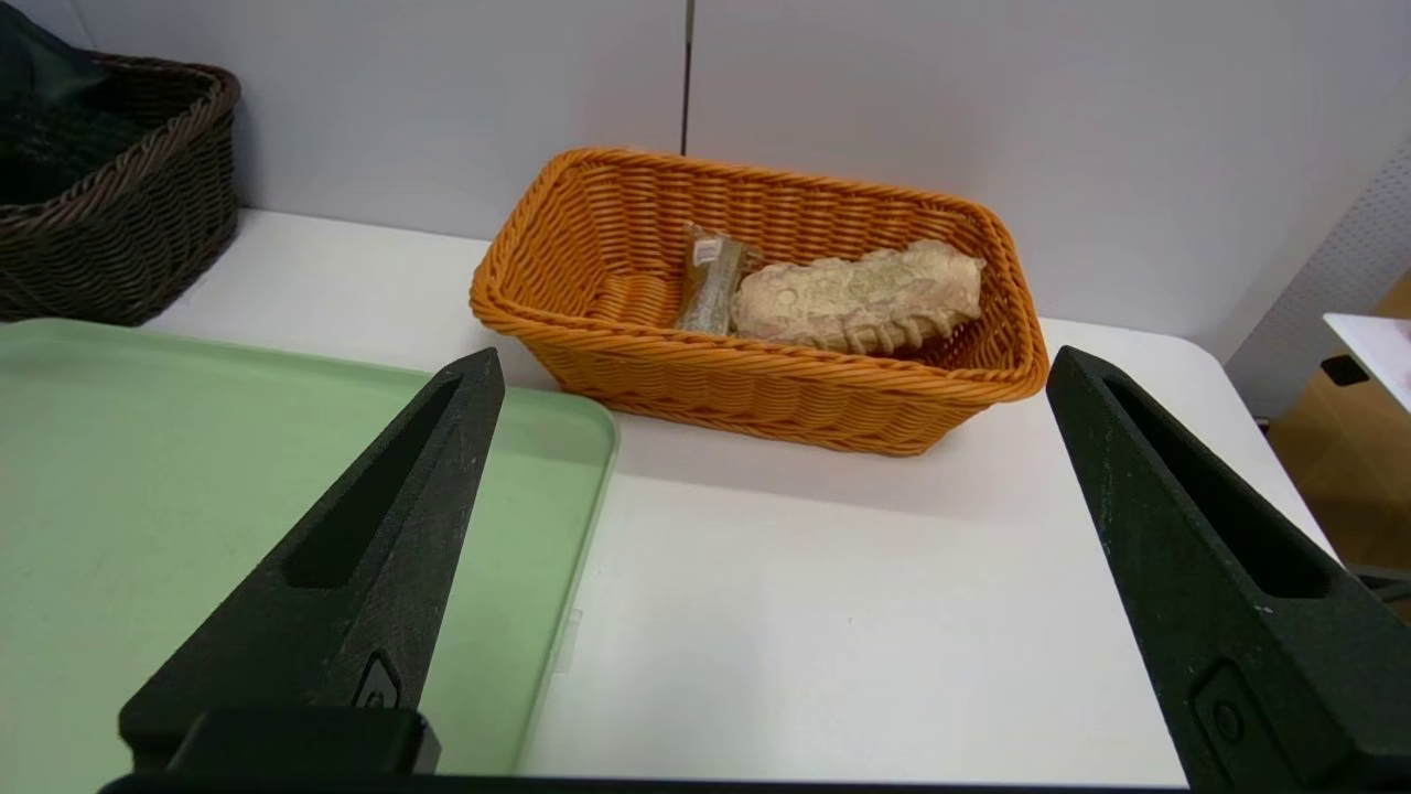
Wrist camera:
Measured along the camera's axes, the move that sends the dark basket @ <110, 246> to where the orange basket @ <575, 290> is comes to 10.0 inches right, 0.6 inches down and 2.5 inches forward.
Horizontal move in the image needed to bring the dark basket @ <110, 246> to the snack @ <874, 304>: right.
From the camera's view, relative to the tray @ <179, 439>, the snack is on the right.
